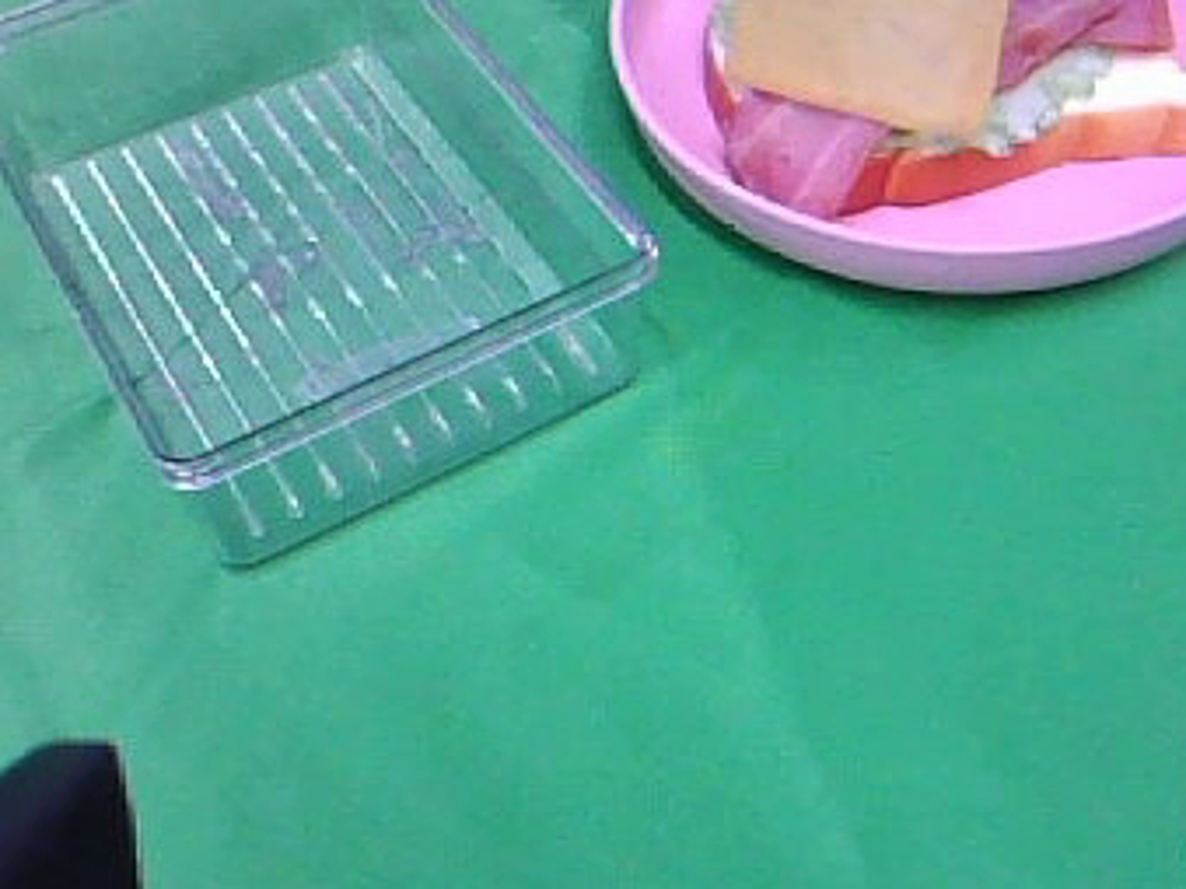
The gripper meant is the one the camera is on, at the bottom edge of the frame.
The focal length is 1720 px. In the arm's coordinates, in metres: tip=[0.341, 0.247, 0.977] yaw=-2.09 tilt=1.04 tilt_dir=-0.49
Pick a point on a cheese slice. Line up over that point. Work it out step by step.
Cheese slice: at (865, 12)
Spot straight below the gripper: below the picture
Gap right in the picture ≈ 0.052 m
Gap up in the picture ≈ 0.332 m
Picture right, in the arm's axes = (cos(yaw), sin(yaw)) = (cos(-2.09), sin(-2.09)) = (-0.496, -0.868)
Picture up, in the arm's axes = (-sin(yaw), cos(yaw)) = (0.868, -0.496)
Move = gap right × picture right + gap up × picture up = 0.052 × (-0.496, -0.868) + 0.332 × (0.868, -0.496) = (0.262, -0.210) m
New position = tip + move = (0.341, 0.247) + (0.262, -0.210) = (0.603, 0.037) m
Distance to move = √(0.262² + (-0.210)²) = 0.336 m
Already lined up (within 0.02 m)? 0.336 ≥ 0.02, so no
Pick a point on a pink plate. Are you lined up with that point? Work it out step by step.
Pink plate: at (1054, 229)
Spot straight below the gripper: below the picture
Gap right in the picture ≈ 0.108 m
Gap up in the picture ≈ 0.298 m
Picture right, in the arm's axes = (cos(yaw), sin(yaw)) = (cos(-2.09), sin(-2.09)) = (-0.496, -0.868)
Picture up, in the arm's axes = (-sin(yaw), cos(yaw)) = (0.868, -0.496)
Move = gap right × picture right + gap up × picture up = 0.108 × (-0.496, -0.868) + 0.298 × (0.868, -0.496) = (0.205, -0.242) m
New position = tip + move = (0.341, 0.247) + (0.205, -0.242) = (0.546, 0.005) m
Distance to move = √(0.205² + (-0.242)²) = 0.317 m
Lined up (within 0.02 m)? 0.317 ≥ 0.02, so no
